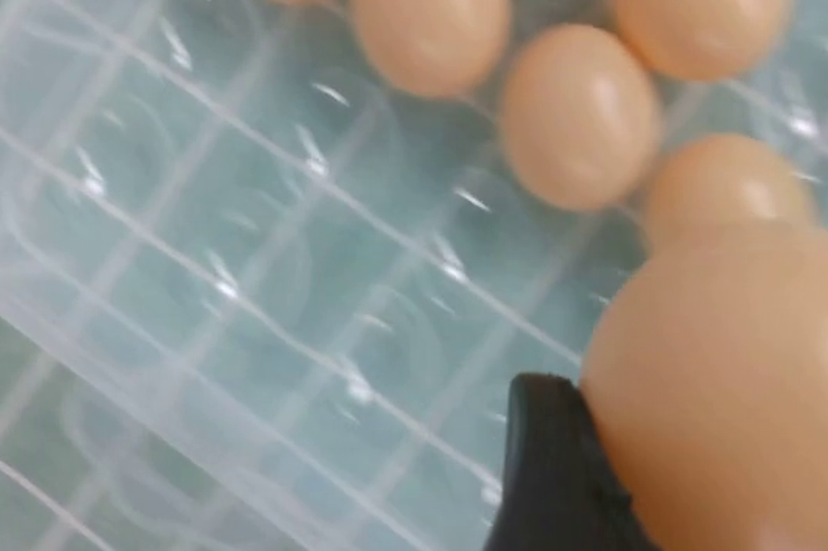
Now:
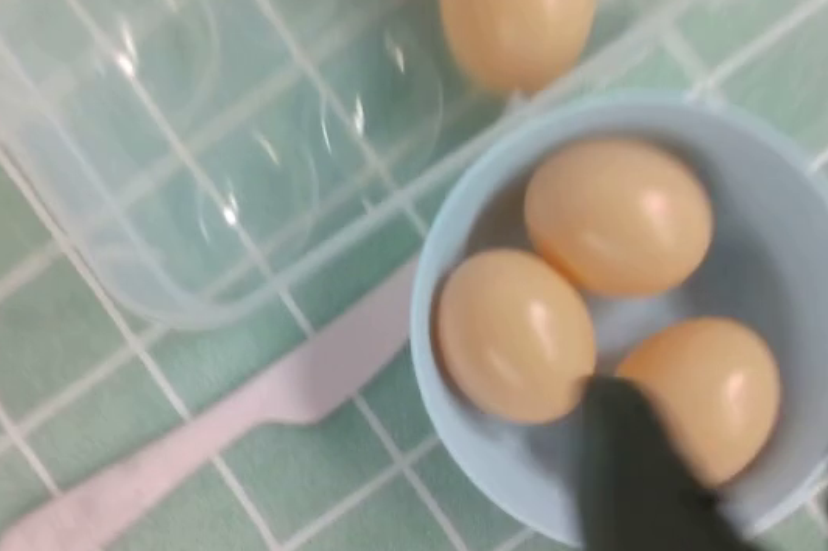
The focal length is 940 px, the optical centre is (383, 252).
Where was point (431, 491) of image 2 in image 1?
out of view
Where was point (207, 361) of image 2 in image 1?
out of view
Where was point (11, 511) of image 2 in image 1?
out of view
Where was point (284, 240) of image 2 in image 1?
hidden
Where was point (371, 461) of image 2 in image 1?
out of view
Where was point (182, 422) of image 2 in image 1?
out of view
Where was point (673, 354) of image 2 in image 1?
out of view
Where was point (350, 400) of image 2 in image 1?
out of view
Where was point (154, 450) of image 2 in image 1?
out of view
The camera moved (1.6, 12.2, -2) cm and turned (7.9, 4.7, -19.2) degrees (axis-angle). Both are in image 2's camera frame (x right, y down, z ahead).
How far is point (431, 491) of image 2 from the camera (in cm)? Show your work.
In image 1: out of view, so can't triangulate
Depth ~ 28.5 cm
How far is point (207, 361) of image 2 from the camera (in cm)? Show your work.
In image 1: out of view, so can't triangulate
Depth ~ 29.1 cm
